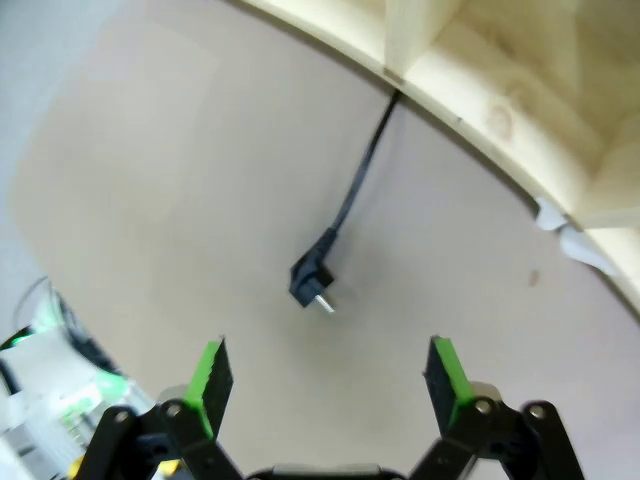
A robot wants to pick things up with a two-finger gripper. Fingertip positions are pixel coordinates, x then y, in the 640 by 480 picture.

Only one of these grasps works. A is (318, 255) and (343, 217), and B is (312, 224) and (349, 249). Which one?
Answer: B

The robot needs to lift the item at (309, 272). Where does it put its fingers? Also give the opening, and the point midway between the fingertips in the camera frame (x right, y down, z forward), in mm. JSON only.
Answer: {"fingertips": [[281, 267], [342, 262]], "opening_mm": 55, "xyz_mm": [-8, 16, 320]}

